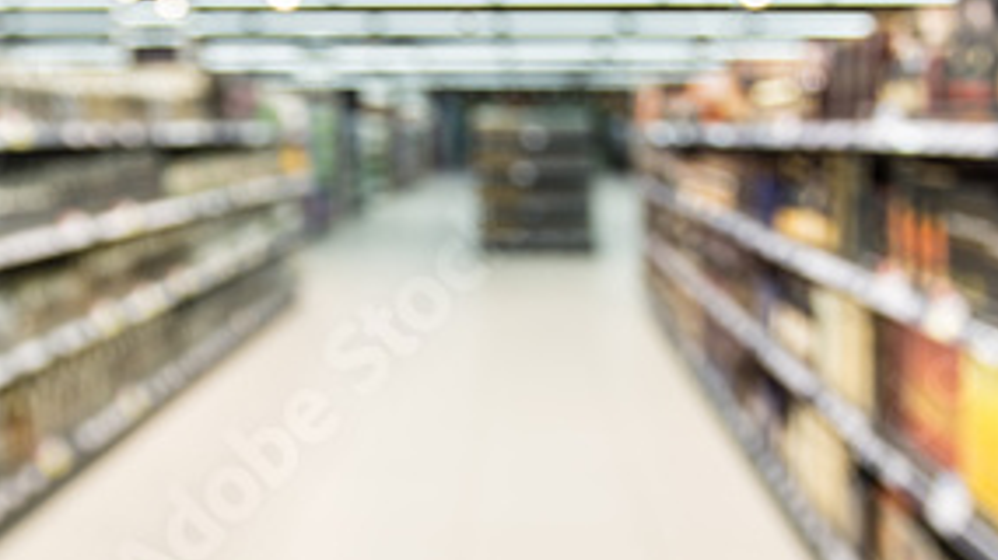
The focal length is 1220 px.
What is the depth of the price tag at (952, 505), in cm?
272.1
